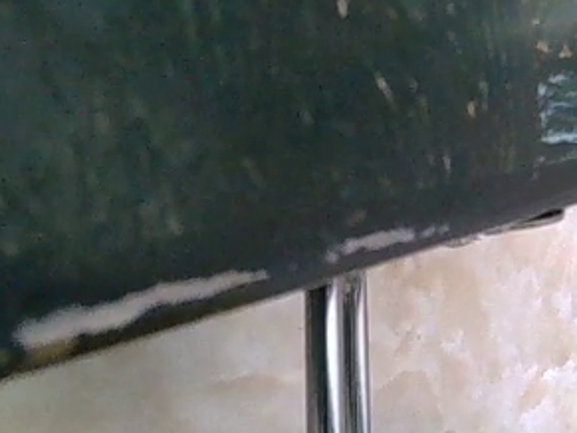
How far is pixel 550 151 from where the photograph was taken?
76 millimetres

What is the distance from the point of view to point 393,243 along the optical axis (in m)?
0.061

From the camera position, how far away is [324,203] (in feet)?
0.182

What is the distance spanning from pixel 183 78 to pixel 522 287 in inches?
9.91

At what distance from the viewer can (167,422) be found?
15.1cm

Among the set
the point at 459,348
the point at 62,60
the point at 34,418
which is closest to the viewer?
the point at 62,60

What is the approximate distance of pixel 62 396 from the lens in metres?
0.133

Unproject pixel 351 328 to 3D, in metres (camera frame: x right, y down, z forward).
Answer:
(0.007, 0.013, 0.088)

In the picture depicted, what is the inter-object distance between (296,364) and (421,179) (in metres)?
0.124

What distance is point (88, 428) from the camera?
0.137 m

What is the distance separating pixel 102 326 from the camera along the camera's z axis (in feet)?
0.149

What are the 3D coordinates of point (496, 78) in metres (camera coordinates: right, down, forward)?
(0.018, -0.012, 0.069)

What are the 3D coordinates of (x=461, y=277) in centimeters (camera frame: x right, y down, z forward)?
(5.4, 1.9, 24.1)

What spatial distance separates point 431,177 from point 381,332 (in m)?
0.149

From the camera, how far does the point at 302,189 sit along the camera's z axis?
0.054 meters

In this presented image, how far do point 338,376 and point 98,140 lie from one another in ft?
0.165

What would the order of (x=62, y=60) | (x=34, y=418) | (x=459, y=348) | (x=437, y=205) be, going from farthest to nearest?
(x=459, y=348)
(x=34, y=418)
(x=437, y=205)
(x=62, y=60)

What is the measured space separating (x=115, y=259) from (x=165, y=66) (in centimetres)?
1.1

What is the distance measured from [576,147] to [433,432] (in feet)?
0.566

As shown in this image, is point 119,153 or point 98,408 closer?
point 119,153

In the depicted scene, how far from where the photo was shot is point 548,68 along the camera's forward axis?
74 mm

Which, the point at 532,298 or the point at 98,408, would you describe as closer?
the point at 98,408

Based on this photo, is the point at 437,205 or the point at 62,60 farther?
the point at 437,205
